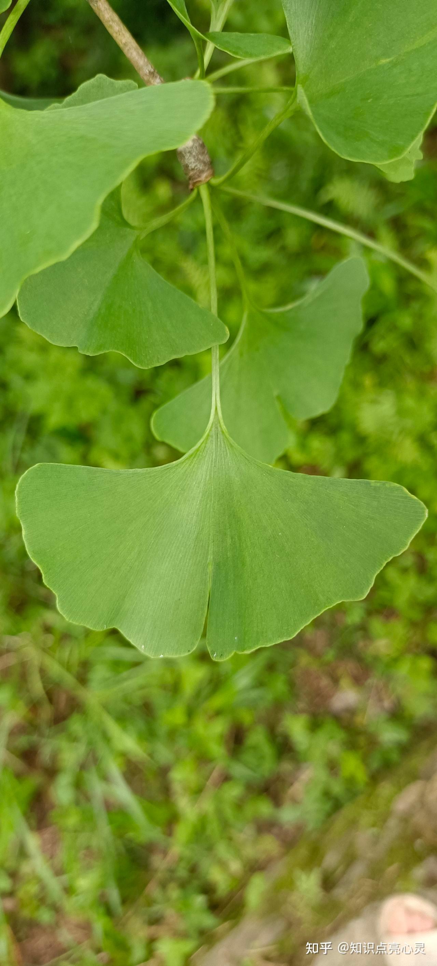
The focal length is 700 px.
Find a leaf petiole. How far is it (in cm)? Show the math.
Pixel: (213, 298)
Edges: (207, 185), (222, 424)
Size in pixels = √((222 - 207)² + (424 - 185)²) = 239 px
Real size ≈ 4.4 cm
Depth = focal length · real size / size in pixels = 700 · 4.4 / 239 = 12.9 cm
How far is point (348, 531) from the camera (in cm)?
12.4
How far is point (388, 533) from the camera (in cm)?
12.1
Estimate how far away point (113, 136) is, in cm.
9.2
